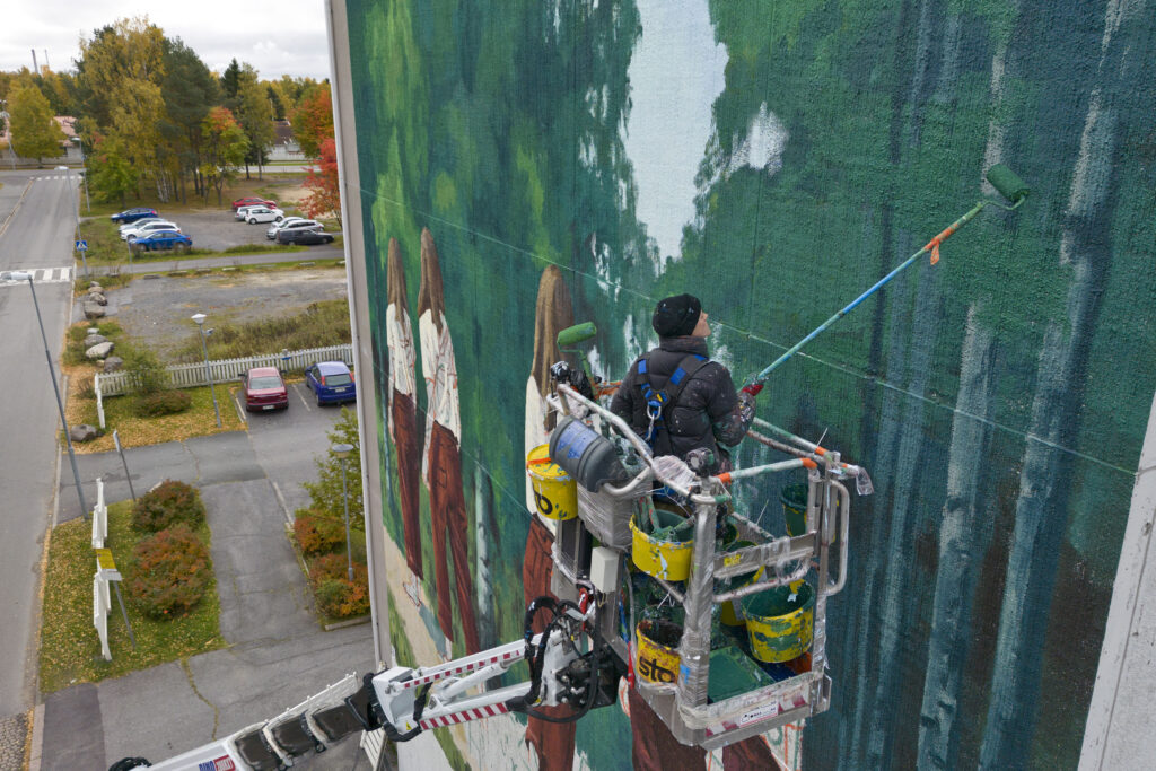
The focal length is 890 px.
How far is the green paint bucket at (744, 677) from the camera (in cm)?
418.0
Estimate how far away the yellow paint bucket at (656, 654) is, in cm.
394.5
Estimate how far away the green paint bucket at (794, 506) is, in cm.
449.2
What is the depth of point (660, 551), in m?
3.643
